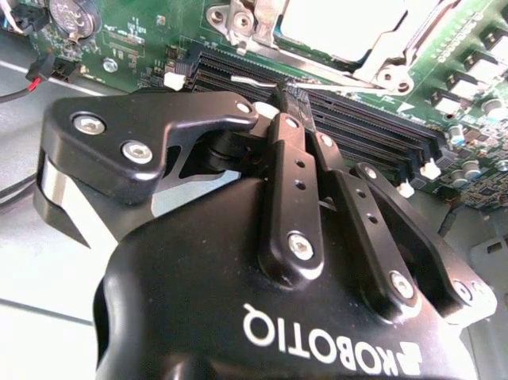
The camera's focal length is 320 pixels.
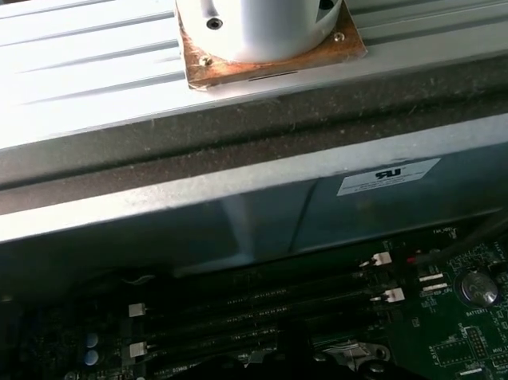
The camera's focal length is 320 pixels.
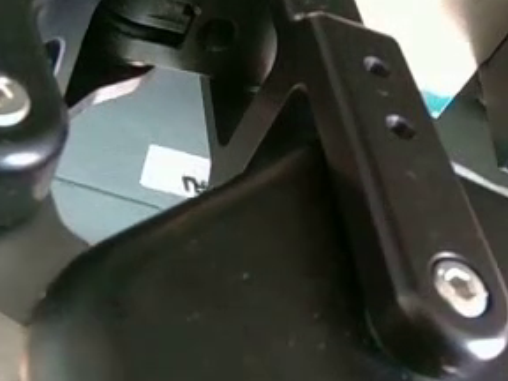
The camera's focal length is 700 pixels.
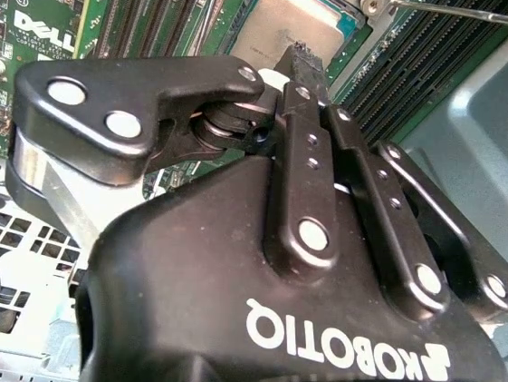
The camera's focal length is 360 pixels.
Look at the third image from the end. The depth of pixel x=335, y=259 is 0.192 metres.
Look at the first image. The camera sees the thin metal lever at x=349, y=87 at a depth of 0.149 metres.
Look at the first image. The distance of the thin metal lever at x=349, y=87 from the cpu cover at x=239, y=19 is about 0.060 metres.
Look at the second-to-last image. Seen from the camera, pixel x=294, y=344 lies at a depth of 0.069 metres.
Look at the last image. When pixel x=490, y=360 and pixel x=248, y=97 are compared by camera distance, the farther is pixel x=248, y=97.
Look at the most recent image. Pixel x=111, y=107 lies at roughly 0.086 metres from the camera.
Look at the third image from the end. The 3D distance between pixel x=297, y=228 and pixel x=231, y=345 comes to 0.087 metres.
